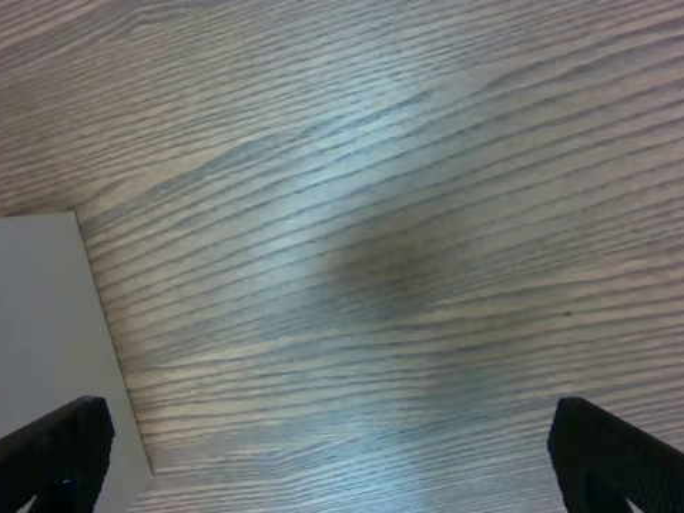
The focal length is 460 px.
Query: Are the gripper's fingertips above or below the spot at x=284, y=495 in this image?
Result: Above.
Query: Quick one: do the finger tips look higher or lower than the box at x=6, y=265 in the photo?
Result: Lower.
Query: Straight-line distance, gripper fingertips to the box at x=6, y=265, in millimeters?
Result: 207 millimeters.
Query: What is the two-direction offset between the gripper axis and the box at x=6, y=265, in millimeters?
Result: Left 158 millimeters, down 28 millimeters.
